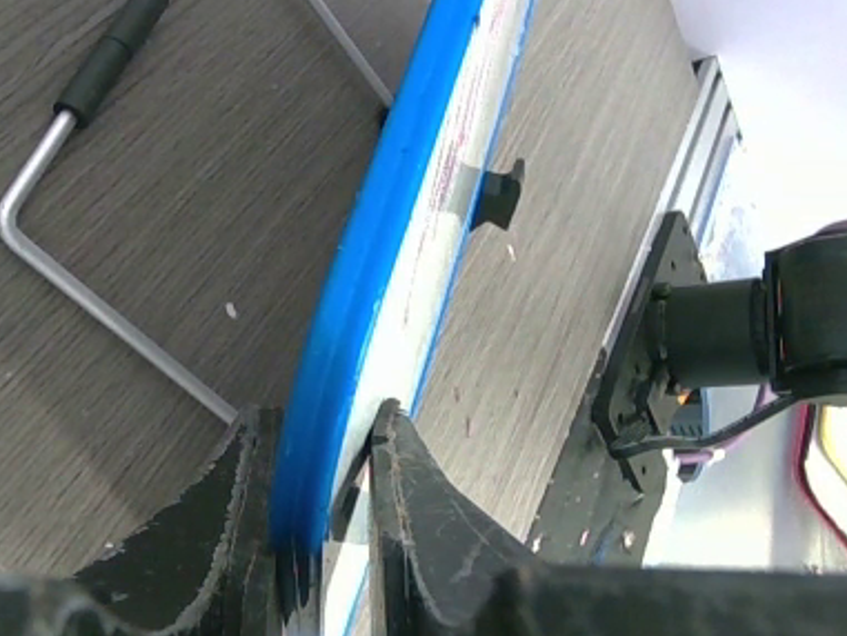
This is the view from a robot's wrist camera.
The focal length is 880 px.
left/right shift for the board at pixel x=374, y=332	right 0.007 meters
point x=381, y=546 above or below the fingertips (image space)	below
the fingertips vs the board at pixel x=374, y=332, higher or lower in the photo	lower
